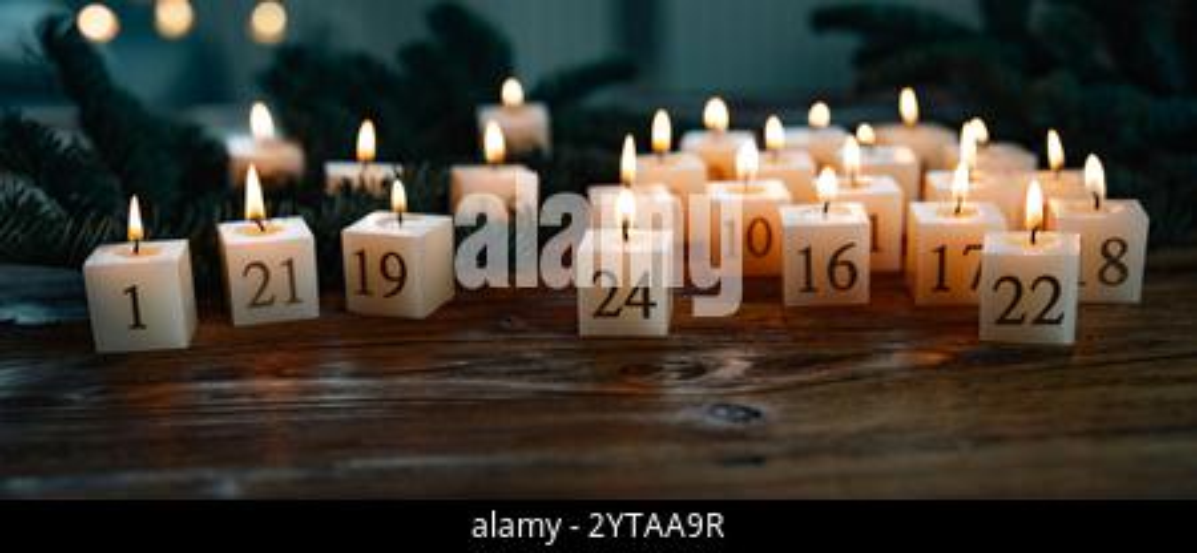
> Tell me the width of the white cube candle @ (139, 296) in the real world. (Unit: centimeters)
Around 4.3 cm.
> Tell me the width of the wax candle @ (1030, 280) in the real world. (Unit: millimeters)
Around 36 mm.
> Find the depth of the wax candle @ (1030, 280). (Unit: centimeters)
Around 86.1 cm.
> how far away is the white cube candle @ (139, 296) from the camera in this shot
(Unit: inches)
Around 34.5 in.
